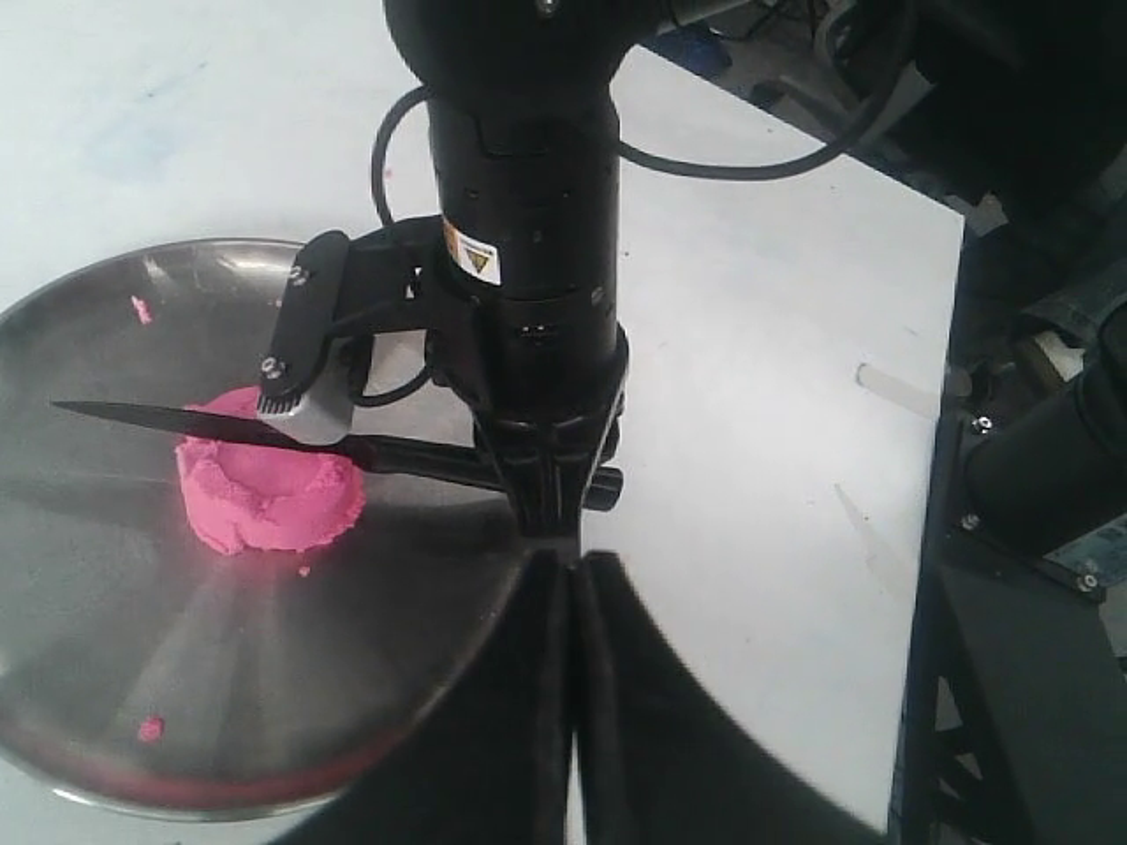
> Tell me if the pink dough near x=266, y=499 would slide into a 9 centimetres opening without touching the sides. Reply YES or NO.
YES
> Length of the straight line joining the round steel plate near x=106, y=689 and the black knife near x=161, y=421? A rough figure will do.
~11 centimetres
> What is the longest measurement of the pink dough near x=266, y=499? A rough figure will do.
~7 centimetres
